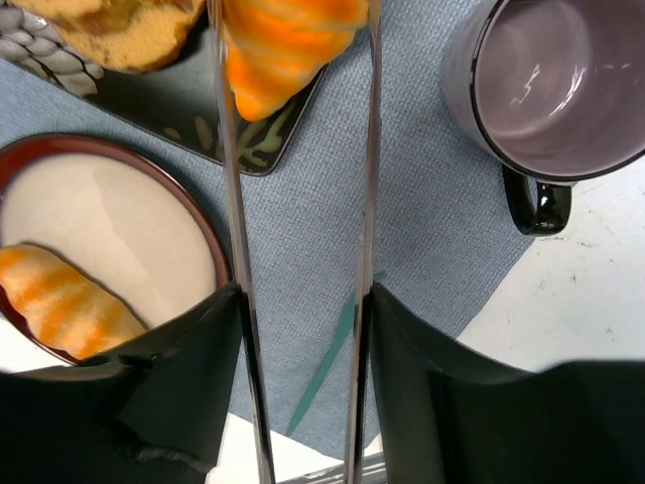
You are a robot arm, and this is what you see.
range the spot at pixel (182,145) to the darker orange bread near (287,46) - 10.0 cm
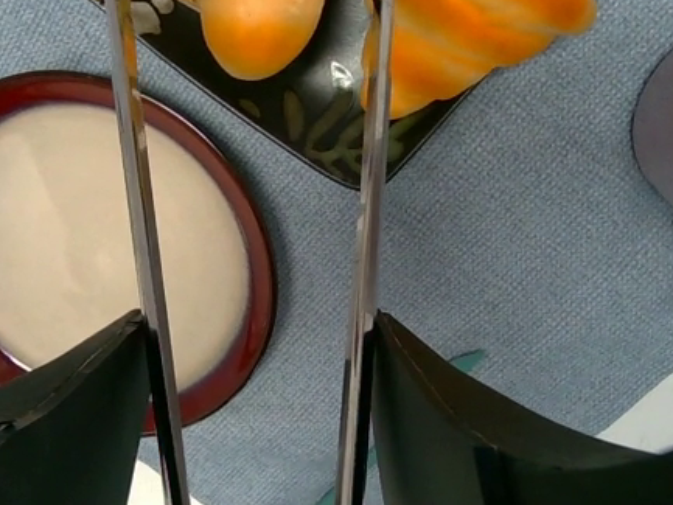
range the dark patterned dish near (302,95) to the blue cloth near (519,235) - 12.1 cm
